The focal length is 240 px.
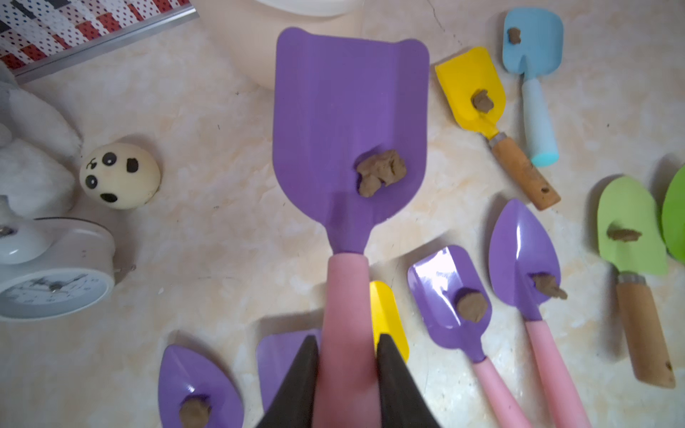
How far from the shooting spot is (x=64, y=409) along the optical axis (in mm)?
239

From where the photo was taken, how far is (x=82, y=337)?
25.2 cm

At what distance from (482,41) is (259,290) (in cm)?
39.8

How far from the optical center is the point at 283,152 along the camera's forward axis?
11.4 centimetres

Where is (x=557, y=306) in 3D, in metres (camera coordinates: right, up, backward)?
(0.217, -0.091, -0.246)

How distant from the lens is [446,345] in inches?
9.28

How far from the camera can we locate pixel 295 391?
6.7cm

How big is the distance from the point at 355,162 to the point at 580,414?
0.27 meters

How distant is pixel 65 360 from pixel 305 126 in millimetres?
352

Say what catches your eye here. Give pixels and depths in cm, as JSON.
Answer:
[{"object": "purple trowel", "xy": [348, 111], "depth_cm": 11.7}]

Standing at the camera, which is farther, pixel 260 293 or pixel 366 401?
pixel 260 293

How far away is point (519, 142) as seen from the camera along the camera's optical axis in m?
0.28

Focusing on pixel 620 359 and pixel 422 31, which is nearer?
pixel 620 359

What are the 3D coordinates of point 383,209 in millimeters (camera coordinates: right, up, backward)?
(18, 1, -114)

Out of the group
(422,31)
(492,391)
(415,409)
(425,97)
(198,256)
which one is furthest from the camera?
(422,31)

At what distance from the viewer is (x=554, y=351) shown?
8.65 inches

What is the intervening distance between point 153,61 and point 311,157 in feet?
1.17

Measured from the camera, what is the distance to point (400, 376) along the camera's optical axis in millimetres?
72
